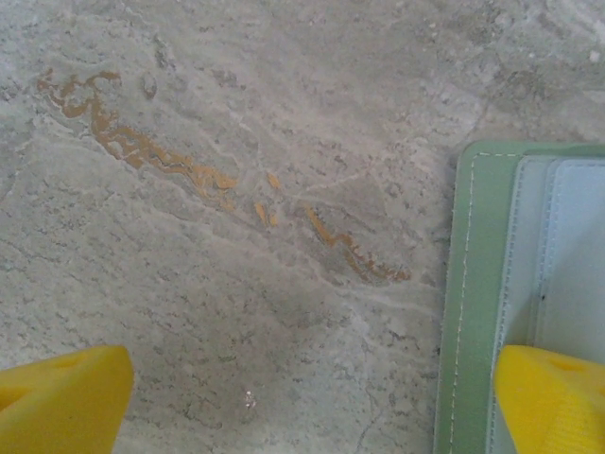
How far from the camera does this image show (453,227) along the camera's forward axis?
0.097 metres

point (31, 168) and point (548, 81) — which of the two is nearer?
point (548, 81)

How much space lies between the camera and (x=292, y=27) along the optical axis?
4.08 inches

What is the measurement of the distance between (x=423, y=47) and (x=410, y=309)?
0.070 metres

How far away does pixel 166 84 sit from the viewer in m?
0.109

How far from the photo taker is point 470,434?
0.098 metres

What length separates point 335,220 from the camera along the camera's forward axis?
0.102 meters

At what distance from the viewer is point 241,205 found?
0.106 m

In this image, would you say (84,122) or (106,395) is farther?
(84,122)

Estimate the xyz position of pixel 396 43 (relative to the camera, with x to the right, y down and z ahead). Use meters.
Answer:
(0.024, -0.050, 0.100)

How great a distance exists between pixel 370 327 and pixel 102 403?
0.220 feet

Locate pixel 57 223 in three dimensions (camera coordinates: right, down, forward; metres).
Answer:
(-0.077, -0.001, 0.114)

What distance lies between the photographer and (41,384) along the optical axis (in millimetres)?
70

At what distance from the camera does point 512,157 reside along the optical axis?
0.088 meters

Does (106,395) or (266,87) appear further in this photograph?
(266,87)

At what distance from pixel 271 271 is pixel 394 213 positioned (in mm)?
38

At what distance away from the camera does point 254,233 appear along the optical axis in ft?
0.346

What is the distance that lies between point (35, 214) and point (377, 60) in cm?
11.3

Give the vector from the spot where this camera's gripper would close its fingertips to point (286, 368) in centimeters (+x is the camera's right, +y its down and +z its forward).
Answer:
(-0.7, 0.5, 1.1)

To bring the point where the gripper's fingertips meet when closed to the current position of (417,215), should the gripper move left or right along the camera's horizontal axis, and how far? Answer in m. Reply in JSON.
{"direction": "right", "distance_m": 0.028}

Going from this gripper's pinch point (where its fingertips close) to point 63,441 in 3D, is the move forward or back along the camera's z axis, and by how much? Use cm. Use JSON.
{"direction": "back", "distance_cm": 2.3}

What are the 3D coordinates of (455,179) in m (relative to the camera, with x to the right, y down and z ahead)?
(0.039, -0.013, 0.098)

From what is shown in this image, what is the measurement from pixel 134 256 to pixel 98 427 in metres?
0.046

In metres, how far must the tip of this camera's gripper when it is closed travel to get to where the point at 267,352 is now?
0.018

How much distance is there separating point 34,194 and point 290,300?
8.7 centimetres
